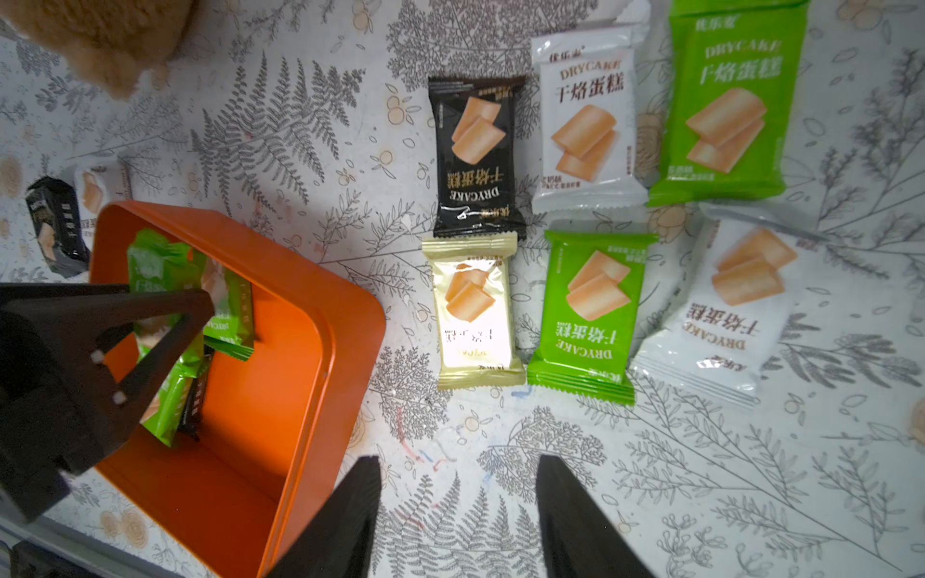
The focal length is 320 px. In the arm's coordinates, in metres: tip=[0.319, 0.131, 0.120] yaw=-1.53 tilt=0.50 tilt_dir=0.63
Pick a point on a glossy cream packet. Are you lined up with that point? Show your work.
Glossy cream packet: at (467, 259)
Going straight down, the gripper lands at: (506, 376)
Offset right in the picture ≈ -0.021 m
Offset up in the picture ≈ 0.060 m
Picture right, in the arm's axes = (cos(yaw), sin(yaw)) = (cos(-1.53), sin(-1.53)) = (0.041, -0.999)
Picture up, in the arm's axes = (-sin(yaw), cos(yaw)) = (0.999, 0.041)
Move = offset right · picture right + offset up · picture up = -0.021 · (0.041, -0.999) + 0.060 · (0.999, 0.041) = (0.059, 0.023) m
New position = tip + move = (0.319, 0.131) + (0.059, 0.023) = (0.378, 0.154) m
Length of the move = √(0.059² + 0.023²) = 0.063 m
Lined up (within 0.02 m)? 0.063 ≥ 0.02, so no
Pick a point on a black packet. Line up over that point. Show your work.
Black packet: at (477, 197)
Going straight down, the gripper lands at: (506, 376)
Offset right in the picture ≈ -0.016 m
Offset up in the picture ≈ 0.092 m
Picture right, in the arm's axes = (cos(yaw), sin(yaw)) = (cos(-1.53), sin(-1.53)) = (0.041, -0.999)
Picture up, in the arm's axes = (-sin(yaw), cos(yaw)) = (0.999, 0.041)
Move = offset right · picture right + offset up · picture up = -0.016 · (0.041, -0.999) + 0.092 · (0.999, 0.041) = (0.091, 0.020) m
New position = tip + move = (0.319, 0.131) + (0.091, 0.020) = (0.410, 0.151) m
Length of the move = √(0.091² + 0.020²) = 0.093 m
Lined up before moving (within 0.02 m)? 0.093 ≥ 0.02, so no
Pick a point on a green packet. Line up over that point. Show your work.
Green packet: at (737, 39)
Going straight down, the gripper lands at: (506, 376)
Offset right in the picture ≈ 0.097 m
Offset up in the picture ≈ 0.147 m
Picture right, in the arm's axes = (cos(yaw), sin(yaw)) = (cos(-1.53), sin(-1.53)) = (0.041, -0.999)
Picture up, in the arm's axes = (-sin(yaw), cos(yaw)) = (0.999, 0.041)
Move = offset right · picture right + offset up · picture up = 0.097 · (0.041, -0.999) + 0.147 · (0.999, 0.041) = (0.151, -0.091) m
New position = tip + move = (0.319, 0.131) + (0.151, -0.091) = (0.470, 0.040) m
Length of the move = √(0.151² + (-0.091)²) = 0.176 m
Lined up before moving (within 0.02 m)? 0.176 ≥ 0.02, so no
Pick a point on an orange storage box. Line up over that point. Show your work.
Orange storage box: at (235, 490)
Going straight down, the gripper lands at: (506, 376)
Offset right in the picture ≈ -0.213 m
Offset up in the picture ≈ -0.108 m
Picture right, in the arm's axes = (cos(yaw), sin(yaw)) = (cos(-1.53), sin(-1.53)) = (0.041, -0.999)
Picture up, in the arm's axes = (-sin(yaw), cos(yaw)) = (0.999, 0.041)
Move = offset right · picture right + offset up · picture up = -0.213 · (0.041, -0.999) + (-0.108) · (0.999, 0.041) = (-0.117, 0.208) m
New position = tip + move = (0.319, 0.131) + (-0.117, 0.208) = (0.202, 0.339) m
Length of the move = √((-0.117)² + 0.208²) = 0.239 m
Lined up before moving (within 0.02 m)? 0.239 ≥ 0.02, so no
